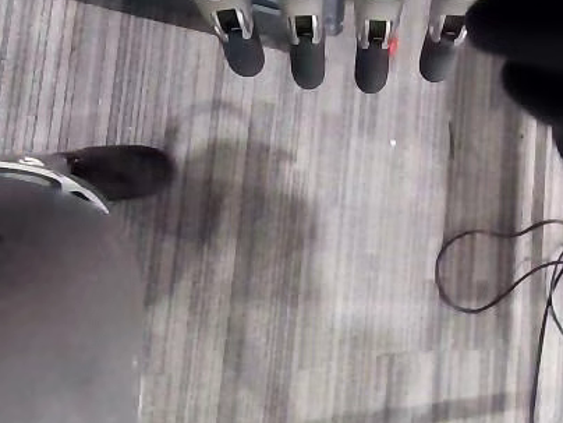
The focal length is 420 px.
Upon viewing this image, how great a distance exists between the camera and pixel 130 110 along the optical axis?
0.582 m

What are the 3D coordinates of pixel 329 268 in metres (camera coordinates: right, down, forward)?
(0.074, 0.086, 0.647)

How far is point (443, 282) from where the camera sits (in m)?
0.691

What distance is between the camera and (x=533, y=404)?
73.9 centimetres

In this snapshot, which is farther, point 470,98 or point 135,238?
point 470,98

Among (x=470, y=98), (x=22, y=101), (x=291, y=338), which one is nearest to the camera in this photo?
(x=22, y=101)

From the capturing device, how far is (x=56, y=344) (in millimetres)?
185

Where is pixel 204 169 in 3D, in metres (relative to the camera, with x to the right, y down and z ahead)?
(-0.102, -0.058, 0.605)

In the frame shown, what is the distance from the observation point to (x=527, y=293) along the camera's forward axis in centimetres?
73.2

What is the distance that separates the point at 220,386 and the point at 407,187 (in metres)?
0.398

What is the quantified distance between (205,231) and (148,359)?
6.87 inches

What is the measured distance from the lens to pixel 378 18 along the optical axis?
5.30 inches

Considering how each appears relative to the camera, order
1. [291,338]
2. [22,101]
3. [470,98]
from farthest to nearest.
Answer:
[470,98] → [291,338] → [22,101]

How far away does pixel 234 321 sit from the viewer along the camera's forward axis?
61.8 centimetres

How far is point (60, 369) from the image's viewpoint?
183 mm

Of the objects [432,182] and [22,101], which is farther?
[432,182]

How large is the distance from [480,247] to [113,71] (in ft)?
2.039

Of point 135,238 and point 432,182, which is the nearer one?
point 135,238

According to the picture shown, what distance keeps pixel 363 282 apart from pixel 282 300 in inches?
5.06

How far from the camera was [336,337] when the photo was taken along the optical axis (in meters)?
0.651

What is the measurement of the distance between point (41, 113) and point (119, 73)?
0.326 ft

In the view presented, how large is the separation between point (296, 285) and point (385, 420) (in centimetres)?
26.3

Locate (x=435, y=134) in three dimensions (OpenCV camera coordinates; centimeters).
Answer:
(26.1, -13.0, 68.4)
